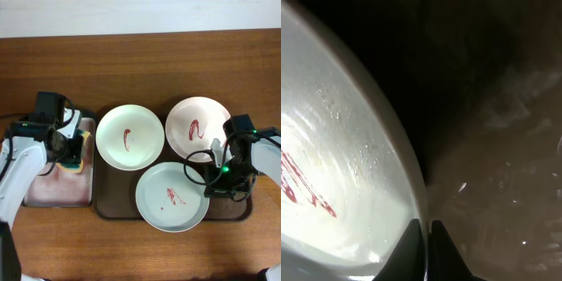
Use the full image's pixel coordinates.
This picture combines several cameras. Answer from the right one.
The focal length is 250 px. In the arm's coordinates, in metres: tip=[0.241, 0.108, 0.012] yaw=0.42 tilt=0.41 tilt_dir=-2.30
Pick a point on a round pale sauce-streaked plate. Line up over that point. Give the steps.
Round pale sauce-streaked plate: pixel (335, 117)
Going straight down, the gripper lands at: (443, 193)
Error right in the picture ≈ -0.041 m
Error up in the picture ≈ 0.035 m
Picture right, in the arm's axes = (cos(yaw), sin(yaw)) = (cos(0.42), sin(0.42)) = (0.913, 0.408)
Picture up, in the arm's axes = (-sin(yaw), cos(yaw)) = (-0.408, 0.913)
Move = error right · picture right + error up · picture up = -0.041 · (0.913, 0.408) + 0.035 · (-0.408, 0.913) = (-0.052, 0.015) m
New position = tip + move = (0.241, 0.108) + (-0.052, 0.015) = (0.189, 0.123) m
Distance to move = √((-0.052)² + 0.015²) = 0.054 m
Lined up to begin with (within 0.02 m)? 0.054 ≥ 0.02, so no
